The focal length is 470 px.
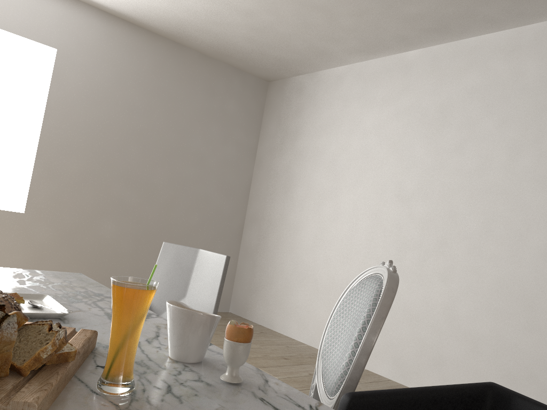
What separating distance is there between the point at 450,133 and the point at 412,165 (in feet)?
1.13

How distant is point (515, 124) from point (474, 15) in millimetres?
717

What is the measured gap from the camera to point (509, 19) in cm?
289

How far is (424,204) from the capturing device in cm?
326

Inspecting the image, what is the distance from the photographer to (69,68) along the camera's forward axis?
3.65 m

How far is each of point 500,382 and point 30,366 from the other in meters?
2.74

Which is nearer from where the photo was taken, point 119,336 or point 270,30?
point 119,336

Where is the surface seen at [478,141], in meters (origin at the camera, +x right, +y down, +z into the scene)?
(1.31, -0.41, 3.04)

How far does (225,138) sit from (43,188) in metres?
1.70

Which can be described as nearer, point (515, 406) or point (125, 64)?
point (515, 406)

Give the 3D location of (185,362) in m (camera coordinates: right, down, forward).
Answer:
(-0.17, 0.30, 0.89)

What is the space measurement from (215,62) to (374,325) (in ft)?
12.6

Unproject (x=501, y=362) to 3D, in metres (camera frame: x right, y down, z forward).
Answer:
(1.30, 0.90, 2.71)

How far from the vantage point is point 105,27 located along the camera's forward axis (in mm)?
3801

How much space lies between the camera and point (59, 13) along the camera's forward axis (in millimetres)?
3577

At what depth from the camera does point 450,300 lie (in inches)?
118

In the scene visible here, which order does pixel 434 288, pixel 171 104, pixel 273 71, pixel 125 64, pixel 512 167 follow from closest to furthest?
pixel 512 167 < pixel 434 288 < pixel 125 64 < pixel 171 104 < pixel 273 71

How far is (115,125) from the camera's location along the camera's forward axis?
3902mm

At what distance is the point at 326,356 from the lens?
129 centimetres

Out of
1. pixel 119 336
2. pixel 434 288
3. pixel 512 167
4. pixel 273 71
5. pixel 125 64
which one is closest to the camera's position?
pixel 119 336

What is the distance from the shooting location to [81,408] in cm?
62

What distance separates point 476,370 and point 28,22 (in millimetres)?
3830

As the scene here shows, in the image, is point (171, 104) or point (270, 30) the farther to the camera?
point (171, 104)
